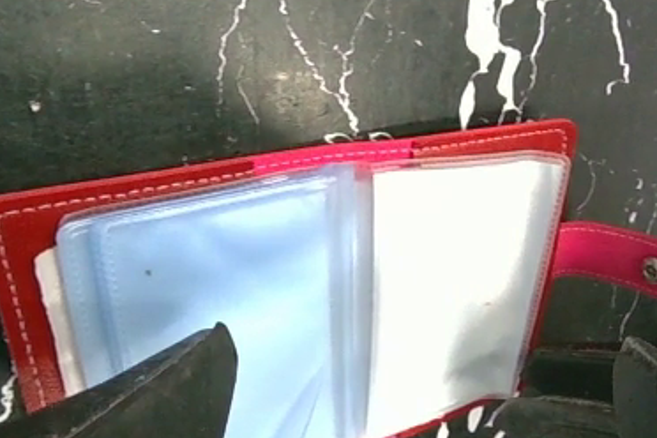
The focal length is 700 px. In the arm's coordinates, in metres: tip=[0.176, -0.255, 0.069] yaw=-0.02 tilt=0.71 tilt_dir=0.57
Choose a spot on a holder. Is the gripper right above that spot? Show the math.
Holder: at (285, 292)
Going straight down, the gripper lands at: (325, 268)
Error right in the picture ≈ -0.012 m
Error up in the picture ≈ -0.002 m
Picture right, in the arm's axes = (cos(yaw), sin(yaw)) = (cos(-0.02), sin(-0.02)) = (1.000, -0.020)
Picture up, in the arm's axes = (-sin(yaw), cos(yaw)) = (0.020, 1.000)
Move = error right * picture right + error up * picture up = -0.012 * (1.000, -0.020) + (-0.002) * (0.020, 1.000) = (-0.012, -0.002) m
Goal = tip + move = (0.176, -0.255) + (-0.012, -0.002) = (0.164, -0.257) m
Distance to move = sqrt((-0.012)^2 + (-0.002)^2) = 0.012 m
Lined up (within 0.02 m)? 0.012 < 0.02, so yes
